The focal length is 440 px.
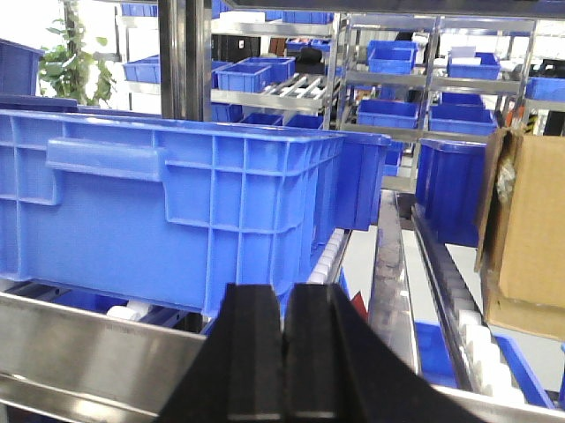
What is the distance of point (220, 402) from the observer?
0.07 m

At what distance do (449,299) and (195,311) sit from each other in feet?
1.02

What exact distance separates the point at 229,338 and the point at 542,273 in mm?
413

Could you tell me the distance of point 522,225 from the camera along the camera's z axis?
1.356 feet

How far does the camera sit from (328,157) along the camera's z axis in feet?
1.88

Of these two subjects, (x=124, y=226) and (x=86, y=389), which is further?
(x=124, y=226)

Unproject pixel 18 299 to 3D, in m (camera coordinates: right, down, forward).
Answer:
(-0.204, 0.080, 0.341)

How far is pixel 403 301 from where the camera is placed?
0.42 m

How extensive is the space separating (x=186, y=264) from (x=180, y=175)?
0.08m

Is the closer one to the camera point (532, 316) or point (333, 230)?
point (532, 316)

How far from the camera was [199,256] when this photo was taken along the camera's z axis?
1.240 feet

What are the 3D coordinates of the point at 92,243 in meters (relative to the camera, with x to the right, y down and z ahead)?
(-0.172, 0.043, 0.399)

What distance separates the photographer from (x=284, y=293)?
40.3 cm

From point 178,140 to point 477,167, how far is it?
542 mm

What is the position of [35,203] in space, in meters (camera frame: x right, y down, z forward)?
(-0.223, 0.006, 0.399)

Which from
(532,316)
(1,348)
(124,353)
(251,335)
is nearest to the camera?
(251,335)

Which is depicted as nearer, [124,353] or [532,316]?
[124,353]

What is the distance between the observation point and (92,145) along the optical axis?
1.186ft

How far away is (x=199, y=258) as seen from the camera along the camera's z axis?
1.241 feet

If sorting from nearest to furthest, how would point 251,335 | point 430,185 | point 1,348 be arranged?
point 251,335
point 1,348
point 430,185

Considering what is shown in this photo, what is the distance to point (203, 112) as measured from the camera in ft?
3.60

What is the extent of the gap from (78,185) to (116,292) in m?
0.10

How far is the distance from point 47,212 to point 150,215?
0.10 m
